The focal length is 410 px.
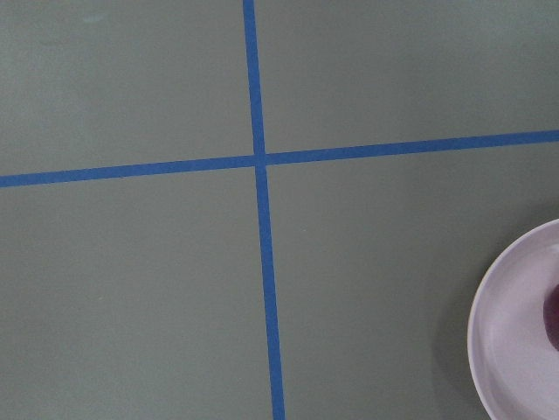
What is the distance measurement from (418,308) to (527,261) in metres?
0.094

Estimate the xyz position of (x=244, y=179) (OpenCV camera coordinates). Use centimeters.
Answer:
(-3.0, -2.8, 35.1)

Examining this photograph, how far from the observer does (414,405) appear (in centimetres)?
33.6

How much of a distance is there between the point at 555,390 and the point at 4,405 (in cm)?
46.2

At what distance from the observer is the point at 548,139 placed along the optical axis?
1.130 ft

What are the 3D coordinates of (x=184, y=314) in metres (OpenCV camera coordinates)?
(-0.081, 0.088, 0.346)

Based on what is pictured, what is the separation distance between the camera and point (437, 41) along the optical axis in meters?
0.353

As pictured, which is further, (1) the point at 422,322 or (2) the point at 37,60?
(2) the point at 37,60

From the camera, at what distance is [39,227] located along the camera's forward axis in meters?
0.355

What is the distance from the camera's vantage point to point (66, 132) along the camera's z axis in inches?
14.14

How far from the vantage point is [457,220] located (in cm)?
34.3

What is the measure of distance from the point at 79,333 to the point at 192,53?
0.862ft

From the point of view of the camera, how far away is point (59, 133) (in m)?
0.359

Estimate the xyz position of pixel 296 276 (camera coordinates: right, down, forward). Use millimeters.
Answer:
(14, 55, 345)

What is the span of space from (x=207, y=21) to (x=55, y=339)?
1.012 ft

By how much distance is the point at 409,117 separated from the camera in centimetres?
35.0

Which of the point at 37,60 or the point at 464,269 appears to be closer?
the point at 464,269

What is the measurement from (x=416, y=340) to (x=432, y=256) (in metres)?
0.071

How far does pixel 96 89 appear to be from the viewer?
1.183ft

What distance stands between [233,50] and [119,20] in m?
0.108
